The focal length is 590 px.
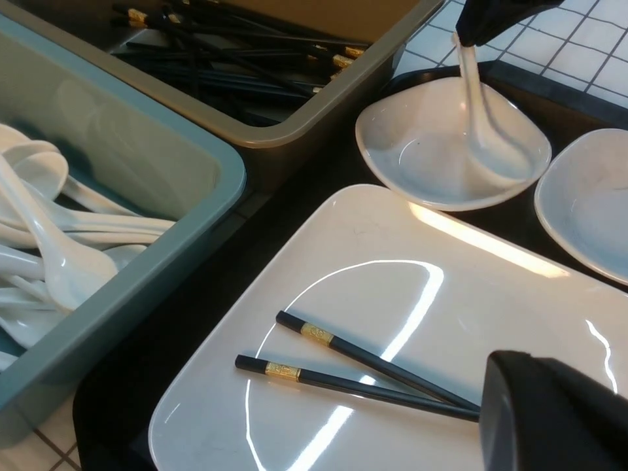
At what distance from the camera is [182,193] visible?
0.373 metres

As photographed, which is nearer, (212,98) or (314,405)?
(314,405)

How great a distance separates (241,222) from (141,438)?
0.158 meters

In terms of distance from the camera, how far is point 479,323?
35.7cm

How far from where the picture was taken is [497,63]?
1.591 feet

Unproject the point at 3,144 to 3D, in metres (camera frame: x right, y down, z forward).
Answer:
(-0.227, -0.067, 0.433)

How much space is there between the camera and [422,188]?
16.64 inches

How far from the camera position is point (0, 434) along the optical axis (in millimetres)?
293

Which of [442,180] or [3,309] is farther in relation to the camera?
[442,180]

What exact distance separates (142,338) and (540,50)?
0.431 metres

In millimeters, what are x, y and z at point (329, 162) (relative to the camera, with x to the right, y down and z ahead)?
(11, -54, 441)

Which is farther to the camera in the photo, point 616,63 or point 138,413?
point 616,63

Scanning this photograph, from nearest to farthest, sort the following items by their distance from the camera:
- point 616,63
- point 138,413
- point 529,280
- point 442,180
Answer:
1. point 138,413
2. point 529,280
3. point 442,180
4. point 616,63

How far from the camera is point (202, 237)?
33.6cm

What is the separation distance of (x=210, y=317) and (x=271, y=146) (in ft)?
0.364

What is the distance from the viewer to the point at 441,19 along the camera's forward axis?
57.5cm

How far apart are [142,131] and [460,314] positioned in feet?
0.740

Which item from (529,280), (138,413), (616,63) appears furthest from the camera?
(616,63)

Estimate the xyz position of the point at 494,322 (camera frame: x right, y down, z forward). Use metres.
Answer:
(0.109, 0.052, 0.358)

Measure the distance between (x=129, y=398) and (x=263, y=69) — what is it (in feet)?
0.987

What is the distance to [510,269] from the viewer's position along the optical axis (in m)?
0.377

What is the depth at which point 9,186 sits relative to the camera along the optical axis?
0.379 m

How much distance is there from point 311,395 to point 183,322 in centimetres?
9.1
